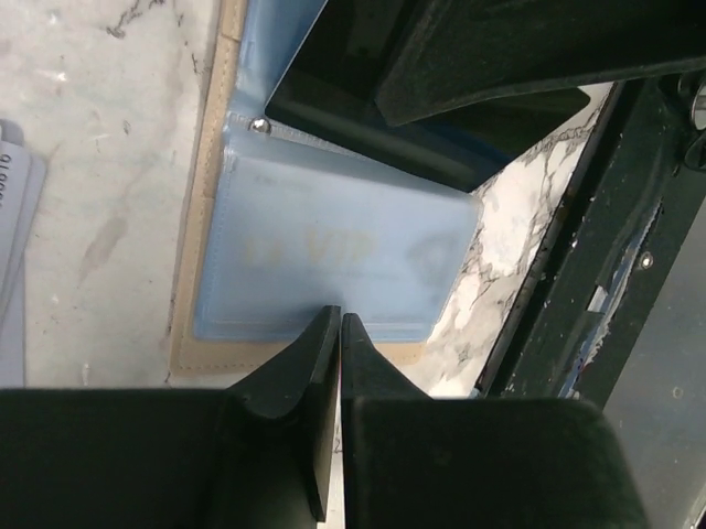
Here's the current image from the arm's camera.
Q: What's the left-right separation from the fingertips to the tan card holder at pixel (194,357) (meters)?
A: Probably 0.046 meters left.
